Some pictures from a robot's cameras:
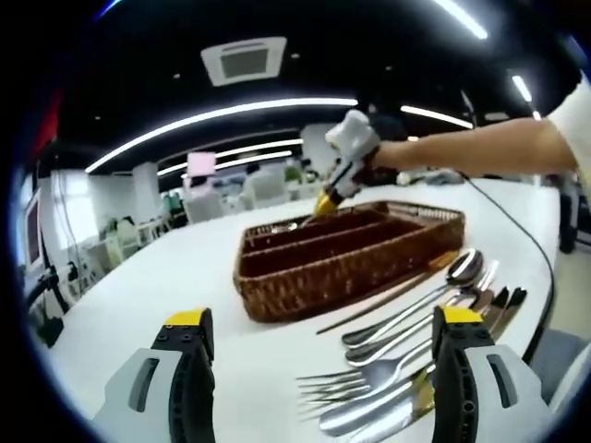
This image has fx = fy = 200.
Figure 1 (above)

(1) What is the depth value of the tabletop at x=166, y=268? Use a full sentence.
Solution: Looking through the camera, the tabletop at x=166, y=268 is about 35.8 centimeters away.
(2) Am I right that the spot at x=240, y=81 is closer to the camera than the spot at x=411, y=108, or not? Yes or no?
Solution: yes
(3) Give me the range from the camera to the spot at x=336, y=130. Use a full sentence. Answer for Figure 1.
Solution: The camera sees the spot at x=336, y=130 at a depth of 29.6 centimeters.
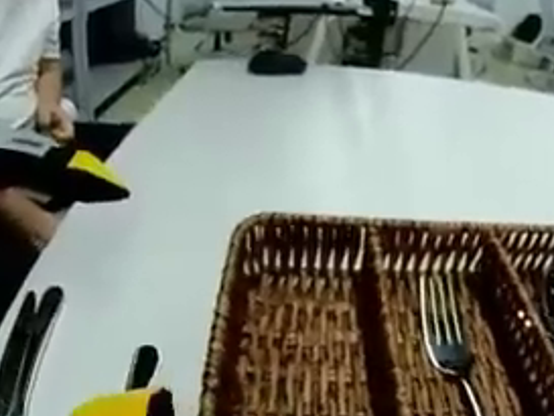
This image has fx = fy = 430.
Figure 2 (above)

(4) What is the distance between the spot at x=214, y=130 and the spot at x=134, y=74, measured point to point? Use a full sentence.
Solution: The spot at x=134, y=74 lies at a distance from the spot at x=214, y=130 of about 265.1 centimeters.
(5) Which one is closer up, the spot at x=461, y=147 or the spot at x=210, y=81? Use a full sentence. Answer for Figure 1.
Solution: Between the spot at x=461, y=147 and the spot at x=210, y=81, the one more in the foreground is the spot at x=461, y=147.
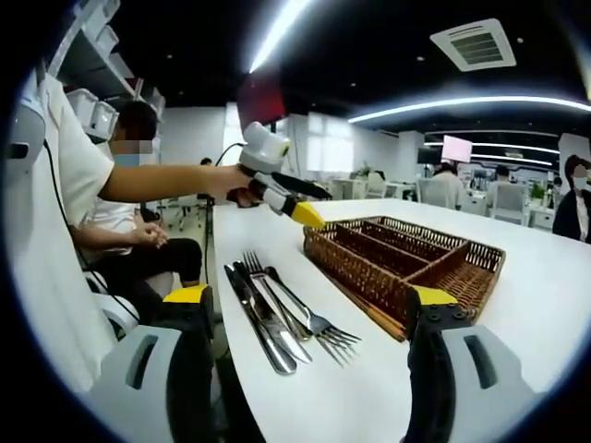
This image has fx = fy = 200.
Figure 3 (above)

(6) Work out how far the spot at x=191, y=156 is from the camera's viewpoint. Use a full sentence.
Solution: The spot at x=191, y=156 is at a depth of 349.2 centimeters.
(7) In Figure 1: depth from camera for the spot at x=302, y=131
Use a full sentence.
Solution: From the lens, the spot at x=302, y=131 is about 354.4 centimeters away.
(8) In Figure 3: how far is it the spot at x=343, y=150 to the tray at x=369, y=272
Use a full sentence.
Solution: The distance separating the spot at x=343, y=150 and the tray at x=369, y=272 is roughly 497.9 centimeters.
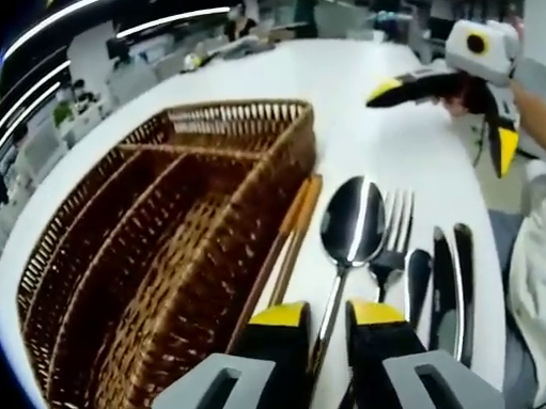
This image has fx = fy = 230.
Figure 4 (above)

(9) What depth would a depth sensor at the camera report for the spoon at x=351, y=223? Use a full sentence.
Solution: The estimated depth of the spoon at x=351, y=223 from the camera is 14.7 centimeters.
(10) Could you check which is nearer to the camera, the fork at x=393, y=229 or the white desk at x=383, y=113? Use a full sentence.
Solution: Of the white desk at x=383, y=113 and the fork at x=393, y=229, the one nearer the lens is the fork.
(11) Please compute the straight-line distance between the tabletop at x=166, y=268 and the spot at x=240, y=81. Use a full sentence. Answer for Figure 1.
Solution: The 3D distance between the tabletop at x=166, y=268 and the spot at x=240, y=81 comes to 271.3 centimeters.
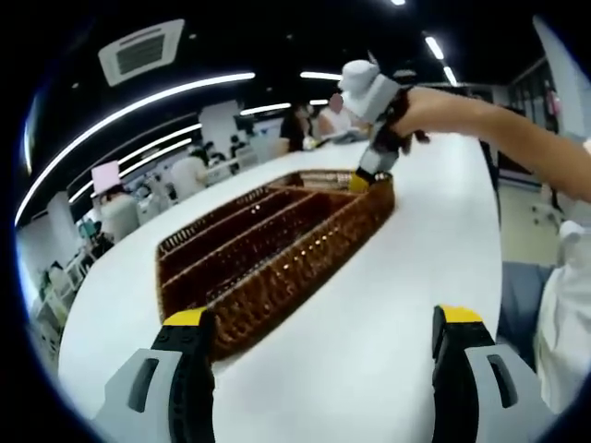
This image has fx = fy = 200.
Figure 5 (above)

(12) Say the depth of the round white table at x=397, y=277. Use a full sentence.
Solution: Relative to the camera, the round white table at x=397, y=277 sits at a depth of 17.7 centimeters.
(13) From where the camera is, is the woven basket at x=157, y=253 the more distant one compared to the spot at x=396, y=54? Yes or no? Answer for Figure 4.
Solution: no
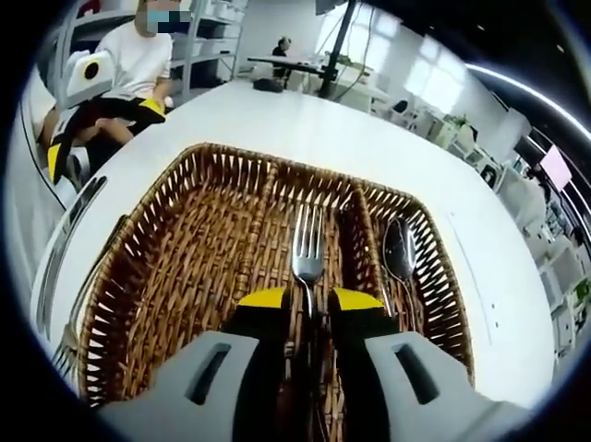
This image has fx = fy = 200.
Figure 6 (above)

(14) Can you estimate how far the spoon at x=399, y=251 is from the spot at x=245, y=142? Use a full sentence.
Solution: The spoon at x=399, y=251 lies at a distance from the spot at x=245, y=142 of about 26.1 centimeters.
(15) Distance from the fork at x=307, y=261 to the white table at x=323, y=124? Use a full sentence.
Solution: The white table at x=323, y=124 and the fork at x=307, y=261 are 35.2 centimeters apart.
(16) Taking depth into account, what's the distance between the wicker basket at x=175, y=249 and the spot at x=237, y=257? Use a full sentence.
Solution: The segment joining the wicker basket at x=175, y=249 and the spot at x=237, y=257 has a length of 5.6 centimeters.
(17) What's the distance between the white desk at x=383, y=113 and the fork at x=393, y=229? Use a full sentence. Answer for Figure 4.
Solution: A string stretched from the white desk at x=383, y=113 to the fork at x=393, y=229 would measure 21.2 centimeters.
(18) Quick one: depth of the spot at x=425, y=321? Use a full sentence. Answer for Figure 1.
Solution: The camera is separated from the spot at x=425, y=321 by 13.6 centimeters.
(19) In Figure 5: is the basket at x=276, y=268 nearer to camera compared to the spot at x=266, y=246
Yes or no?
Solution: yes
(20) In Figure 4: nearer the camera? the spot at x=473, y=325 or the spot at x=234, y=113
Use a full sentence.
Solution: Between the spot at x=473, y=325 and the spot at x=234, y=113, the lens is nearest to the spot at x=473, y=325.
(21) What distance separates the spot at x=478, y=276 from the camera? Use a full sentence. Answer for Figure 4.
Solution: The z-distance from the camera to the spot at x=478, y=276 is 10.2 centimeters.
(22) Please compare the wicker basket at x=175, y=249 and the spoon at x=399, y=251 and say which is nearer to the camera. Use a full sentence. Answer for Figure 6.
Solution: Between the wicker basket at x=175, y=249 and the spoon at x=399, y=251, the lens is nearest to the wicker basket.
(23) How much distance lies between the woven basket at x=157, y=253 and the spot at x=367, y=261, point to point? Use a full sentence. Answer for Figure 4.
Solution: The distance separating the woven basket at x=157, y=253 and the spot at x=367, y=261 is roughly 16.0 centimeters.
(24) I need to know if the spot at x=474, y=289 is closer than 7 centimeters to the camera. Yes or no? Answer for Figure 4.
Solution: no
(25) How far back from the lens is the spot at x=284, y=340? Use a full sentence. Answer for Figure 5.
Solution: Looking through the camera, the spot at x=284, y=340 is about 14.3 centimeters away.
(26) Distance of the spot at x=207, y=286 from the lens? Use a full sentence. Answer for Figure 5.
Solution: The spot at x=207, y=286 has a depth from the camera of 21.0 centimeters.
